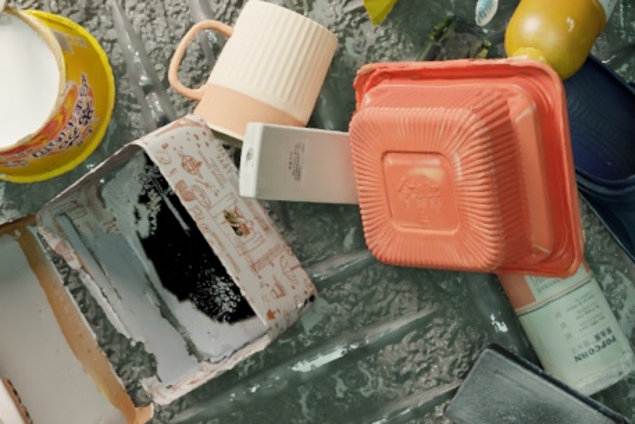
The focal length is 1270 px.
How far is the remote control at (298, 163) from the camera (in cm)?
96.6
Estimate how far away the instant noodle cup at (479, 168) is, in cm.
92.5
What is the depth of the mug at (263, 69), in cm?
98.5
